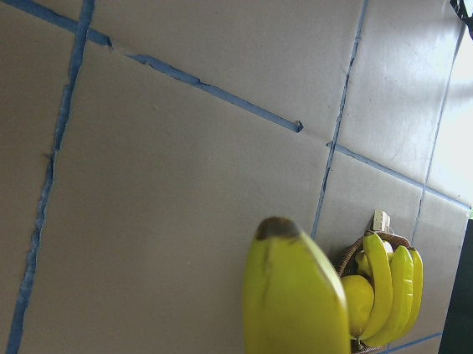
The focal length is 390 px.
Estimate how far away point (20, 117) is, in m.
0.302
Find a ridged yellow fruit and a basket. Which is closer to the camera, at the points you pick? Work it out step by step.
Ridged yellow fruit: at (296, 330), depth: about 13.7 cm
Basket: at (347, 267), depth: about 65.2 cm
Compare the depths: 13.7 < 65.2
Closer to the camera: ridged yellow fruit
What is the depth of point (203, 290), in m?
0.469
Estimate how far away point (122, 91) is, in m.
0.358
